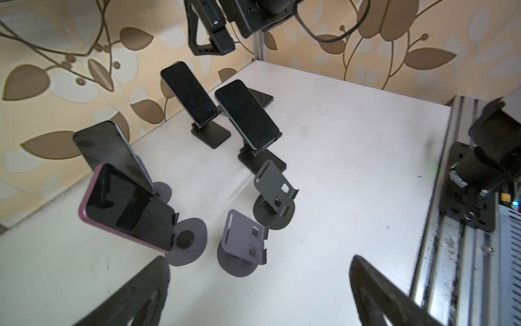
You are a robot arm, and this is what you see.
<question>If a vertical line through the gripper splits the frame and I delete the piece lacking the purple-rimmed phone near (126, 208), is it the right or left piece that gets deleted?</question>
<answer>right</answer>
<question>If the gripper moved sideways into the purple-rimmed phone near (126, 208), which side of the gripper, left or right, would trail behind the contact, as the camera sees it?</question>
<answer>right</answer>
